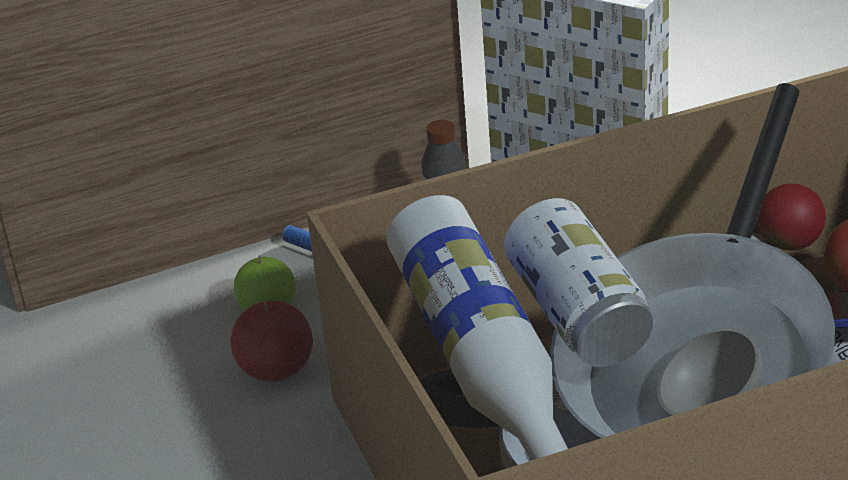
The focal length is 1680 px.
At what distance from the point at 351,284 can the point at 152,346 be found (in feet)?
1.280

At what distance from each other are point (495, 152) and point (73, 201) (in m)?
0.468

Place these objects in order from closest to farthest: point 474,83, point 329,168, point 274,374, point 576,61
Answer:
point 274,374
point 576,61
point 329,168
point 474,83

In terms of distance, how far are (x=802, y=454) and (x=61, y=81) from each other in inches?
32.45

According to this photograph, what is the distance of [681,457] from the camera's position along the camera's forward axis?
4.160 ft

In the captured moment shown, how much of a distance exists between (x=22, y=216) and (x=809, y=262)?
2.703 ft

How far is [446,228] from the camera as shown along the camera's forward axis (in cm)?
143.2

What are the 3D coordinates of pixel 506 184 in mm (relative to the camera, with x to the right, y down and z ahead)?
(77, -52, 1575)

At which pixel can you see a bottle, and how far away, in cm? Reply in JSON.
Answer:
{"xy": [477, 320], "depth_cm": 136.3}

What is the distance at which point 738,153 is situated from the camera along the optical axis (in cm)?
165.9

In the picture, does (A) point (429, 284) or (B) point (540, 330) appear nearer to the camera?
(A) point (429, 284)

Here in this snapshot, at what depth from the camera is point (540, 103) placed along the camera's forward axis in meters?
1.810

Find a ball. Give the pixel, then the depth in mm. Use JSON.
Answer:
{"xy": [791, 217], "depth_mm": 1631}

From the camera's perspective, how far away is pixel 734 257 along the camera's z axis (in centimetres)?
148.4

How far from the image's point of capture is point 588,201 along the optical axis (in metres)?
1.621

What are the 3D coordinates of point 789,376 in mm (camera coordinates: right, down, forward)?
(308, 115, 1413)

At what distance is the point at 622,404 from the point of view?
1.440 meters

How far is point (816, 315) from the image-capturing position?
4.644ft

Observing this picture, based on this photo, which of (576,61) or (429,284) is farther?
(576,61)
